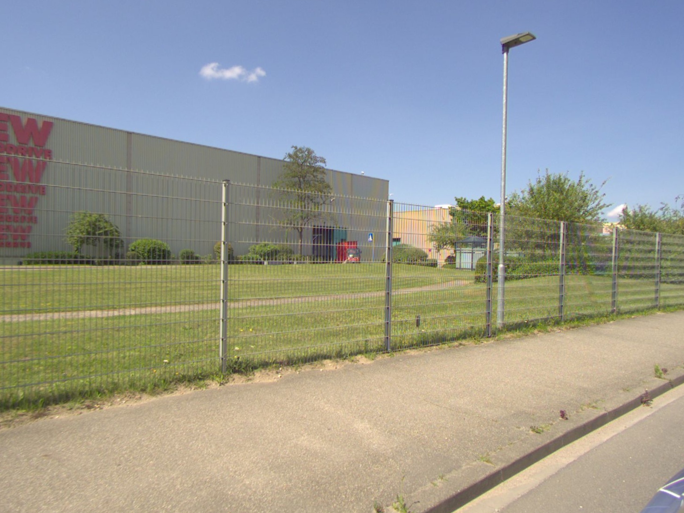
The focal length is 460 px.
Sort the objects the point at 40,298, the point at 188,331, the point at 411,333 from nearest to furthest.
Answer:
the point at 188,331
the point at 411,333
the point at 40,298

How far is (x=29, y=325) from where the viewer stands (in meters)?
6.44

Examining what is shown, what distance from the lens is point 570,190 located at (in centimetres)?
2235

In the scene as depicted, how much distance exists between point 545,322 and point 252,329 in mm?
5478

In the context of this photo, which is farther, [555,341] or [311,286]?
[311,286]

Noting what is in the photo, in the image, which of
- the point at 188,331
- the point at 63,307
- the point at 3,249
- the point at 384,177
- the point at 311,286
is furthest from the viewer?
the point at 384,177

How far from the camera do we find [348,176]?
6360 centimetres

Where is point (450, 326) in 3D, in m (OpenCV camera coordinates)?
(1.84, 1.15, 8.16)

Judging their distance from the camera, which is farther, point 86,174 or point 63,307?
point 86,174

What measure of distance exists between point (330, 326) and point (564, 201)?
18.7 metres

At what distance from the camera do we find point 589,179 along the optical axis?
22268mm

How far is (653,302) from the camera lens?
1262 cm

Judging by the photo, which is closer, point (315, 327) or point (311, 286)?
point (315, 327)

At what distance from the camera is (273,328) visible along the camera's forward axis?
7.21 metres

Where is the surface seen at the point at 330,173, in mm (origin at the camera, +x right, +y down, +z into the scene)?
(-1586, -10580, 61352)

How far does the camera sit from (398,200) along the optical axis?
6566 millimetres

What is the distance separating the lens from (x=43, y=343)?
17.3 ft

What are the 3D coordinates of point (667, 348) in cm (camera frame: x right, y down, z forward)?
(515, 141, 785)

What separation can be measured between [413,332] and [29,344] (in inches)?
211

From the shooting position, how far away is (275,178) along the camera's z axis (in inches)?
2156

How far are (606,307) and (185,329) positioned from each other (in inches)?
408

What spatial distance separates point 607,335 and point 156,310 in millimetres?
8566

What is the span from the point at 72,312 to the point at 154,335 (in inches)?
157
